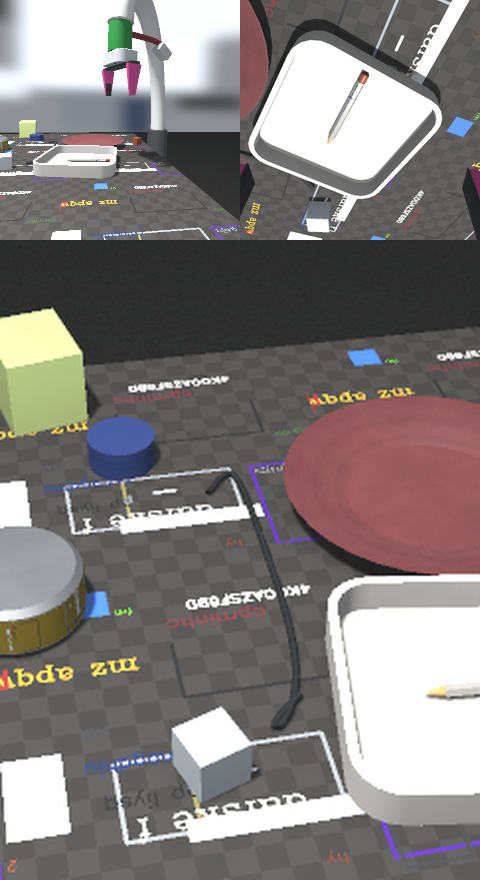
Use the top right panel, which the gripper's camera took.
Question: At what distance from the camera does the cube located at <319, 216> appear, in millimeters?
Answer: Approximately 392 mm.

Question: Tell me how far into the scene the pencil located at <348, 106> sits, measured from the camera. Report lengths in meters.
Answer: Approximately 0.303 m.

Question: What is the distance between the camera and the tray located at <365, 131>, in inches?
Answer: Approximately 13.0 in.

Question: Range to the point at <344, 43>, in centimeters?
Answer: Approximately 26.7 cm.

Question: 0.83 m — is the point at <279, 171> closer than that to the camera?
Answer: Yes.

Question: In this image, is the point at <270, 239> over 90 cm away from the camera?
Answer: No.

